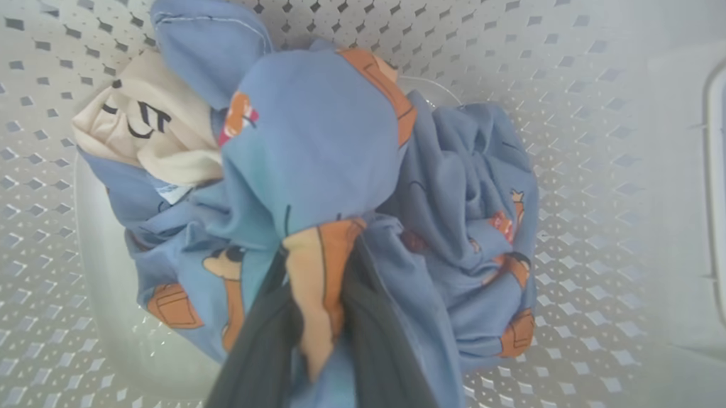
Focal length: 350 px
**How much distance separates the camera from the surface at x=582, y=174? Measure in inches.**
6.8 in.

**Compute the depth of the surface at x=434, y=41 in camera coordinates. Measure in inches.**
7.2 in.

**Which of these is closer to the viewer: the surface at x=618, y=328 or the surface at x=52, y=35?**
The surface at x=52, y=35.

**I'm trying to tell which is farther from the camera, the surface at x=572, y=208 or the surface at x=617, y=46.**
The surface at x=572, y=208.

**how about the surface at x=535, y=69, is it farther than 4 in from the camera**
Yep.

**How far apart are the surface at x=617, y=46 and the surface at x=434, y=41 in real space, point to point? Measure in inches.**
3.1 in.

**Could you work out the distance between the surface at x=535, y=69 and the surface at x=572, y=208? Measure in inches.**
2.8 in.

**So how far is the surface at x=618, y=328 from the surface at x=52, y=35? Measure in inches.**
10.4 in.

